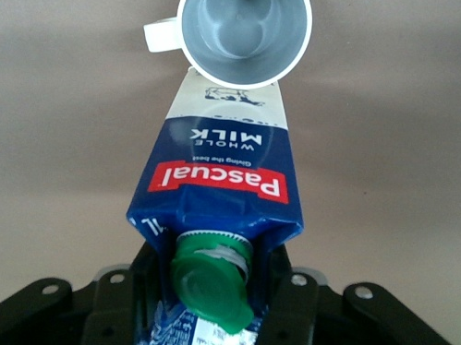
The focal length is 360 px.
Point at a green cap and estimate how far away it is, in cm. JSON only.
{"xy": [210, 268], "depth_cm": 12.8}
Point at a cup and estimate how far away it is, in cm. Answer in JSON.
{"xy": [240, 26], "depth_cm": 30.8}
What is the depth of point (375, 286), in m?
0.110
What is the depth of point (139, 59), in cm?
32.0
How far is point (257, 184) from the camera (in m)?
0.154
